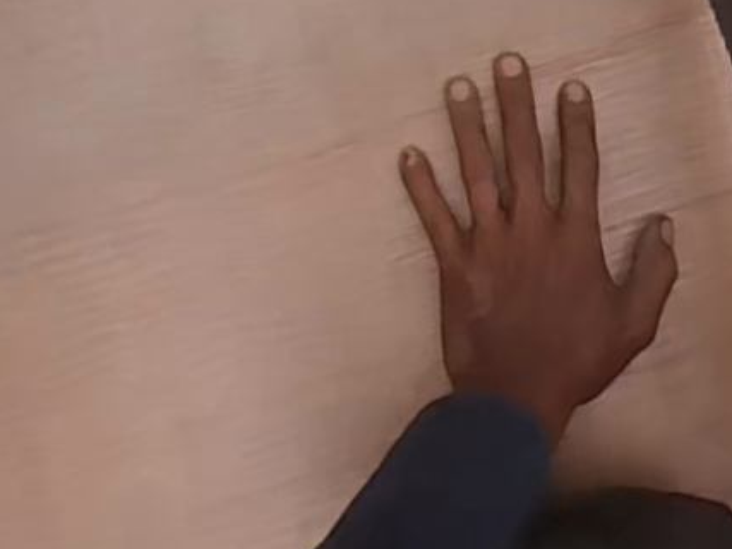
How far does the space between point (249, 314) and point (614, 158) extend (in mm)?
205

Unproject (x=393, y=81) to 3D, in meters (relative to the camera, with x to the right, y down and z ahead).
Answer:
(0.016, -0.101, 0.503)

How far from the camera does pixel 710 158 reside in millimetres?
486

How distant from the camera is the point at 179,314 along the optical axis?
52.5 centimetres

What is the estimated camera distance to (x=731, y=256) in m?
0.492

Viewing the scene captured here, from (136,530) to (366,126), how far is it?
23.7cm

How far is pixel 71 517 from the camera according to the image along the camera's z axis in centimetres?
53.9

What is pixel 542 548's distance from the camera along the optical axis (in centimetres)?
41.4

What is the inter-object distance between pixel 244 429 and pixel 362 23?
0.217 meters

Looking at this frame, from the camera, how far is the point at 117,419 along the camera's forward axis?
530mm

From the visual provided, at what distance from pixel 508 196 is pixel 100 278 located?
8.43 inches

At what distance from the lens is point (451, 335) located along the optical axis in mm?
492

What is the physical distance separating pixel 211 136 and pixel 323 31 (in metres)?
0.079

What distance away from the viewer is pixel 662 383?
49.9 cm

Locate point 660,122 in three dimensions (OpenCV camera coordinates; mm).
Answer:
(153, -79, 489)

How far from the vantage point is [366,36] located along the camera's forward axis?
50.3 cm

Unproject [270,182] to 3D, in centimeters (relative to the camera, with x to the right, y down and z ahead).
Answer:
(-4.7, -4.9, 51.4)

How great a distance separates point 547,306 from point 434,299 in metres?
0.062
